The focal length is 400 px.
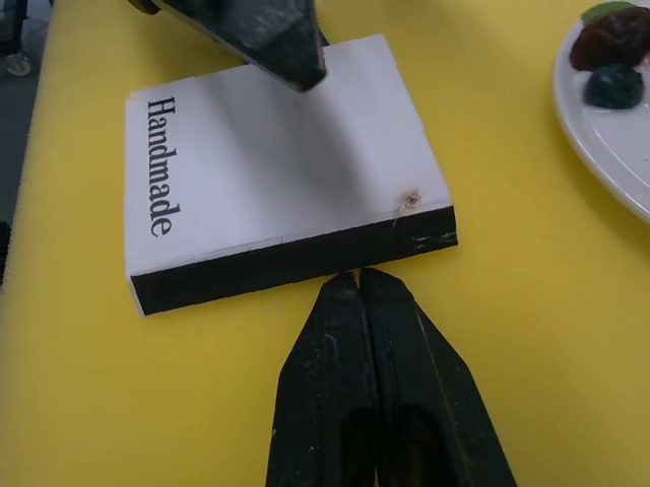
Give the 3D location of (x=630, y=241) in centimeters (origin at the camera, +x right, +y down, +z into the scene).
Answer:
(8.2, -0.2, 10.4)

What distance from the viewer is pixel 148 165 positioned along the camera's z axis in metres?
0.108

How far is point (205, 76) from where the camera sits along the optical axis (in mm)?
124

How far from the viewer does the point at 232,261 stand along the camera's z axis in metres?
0.095

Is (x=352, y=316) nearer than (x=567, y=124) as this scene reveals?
Yes

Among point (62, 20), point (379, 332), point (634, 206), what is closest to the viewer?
point (379, 332)

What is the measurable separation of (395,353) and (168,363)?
0.058 metres

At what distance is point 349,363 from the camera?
0.215ft

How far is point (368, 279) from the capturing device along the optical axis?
92mm

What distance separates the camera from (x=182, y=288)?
97 millimetres

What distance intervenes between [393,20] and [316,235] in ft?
0.363

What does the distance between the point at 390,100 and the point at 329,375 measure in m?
0.084

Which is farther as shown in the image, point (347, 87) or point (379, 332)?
point (347, 87)

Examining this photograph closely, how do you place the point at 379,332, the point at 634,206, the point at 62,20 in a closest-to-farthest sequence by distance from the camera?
the point at 379,332 < the point at 634,206 < the point at 62,20

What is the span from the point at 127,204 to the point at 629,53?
0.143m

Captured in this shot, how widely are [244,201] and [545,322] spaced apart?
80 mm

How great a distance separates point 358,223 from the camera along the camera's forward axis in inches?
3.76

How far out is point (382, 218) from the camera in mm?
96

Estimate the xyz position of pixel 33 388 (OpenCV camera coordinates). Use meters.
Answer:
(-0.071, 0.034, 0.094)

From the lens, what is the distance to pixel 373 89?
0.384 ft

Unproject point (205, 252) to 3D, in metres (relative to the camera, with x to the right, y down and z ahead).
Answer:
(-0.029, 0.001, 0.095)
